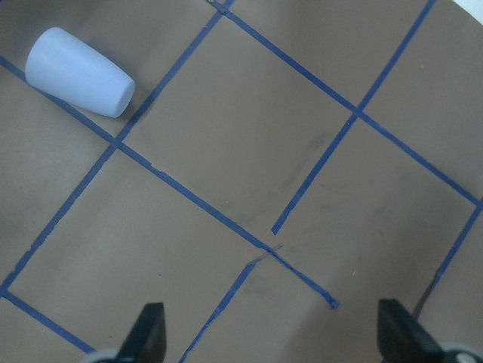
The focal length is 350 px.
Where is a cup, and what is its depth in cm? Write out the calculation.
Position in the image: (63, 67)
Opposite edges: (67, 101), (93, 49)
Size in the image = sqrt((93 - 67)^2 + (101 - 49)^2) = 58 px
Real size: about 7.0 cm
Depth = focal length * real size / size in the image = 350 * 7.0 / 58 = 42.2 cm
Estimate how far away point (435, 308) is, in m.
0.51
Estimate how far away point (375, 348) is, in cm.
49.3
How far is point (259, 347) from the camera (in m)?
0.47
